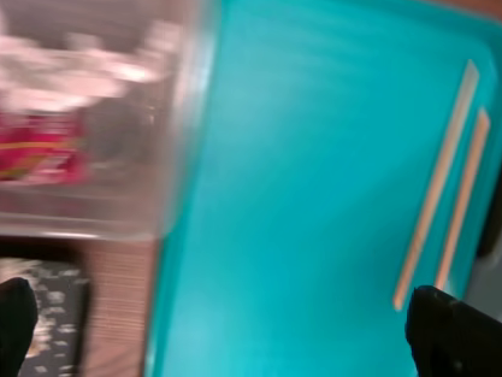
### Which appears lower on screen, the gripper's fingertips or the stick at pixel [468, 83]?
the gripper's fingertips

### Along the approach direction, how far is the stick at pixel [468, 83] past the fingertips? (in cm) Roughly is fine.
29

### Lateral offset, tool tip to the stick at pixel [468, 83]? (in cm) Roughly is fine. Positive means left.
-23

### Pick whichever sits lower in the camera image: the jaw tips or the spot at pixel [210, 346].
the spot at pixel [210, 346]

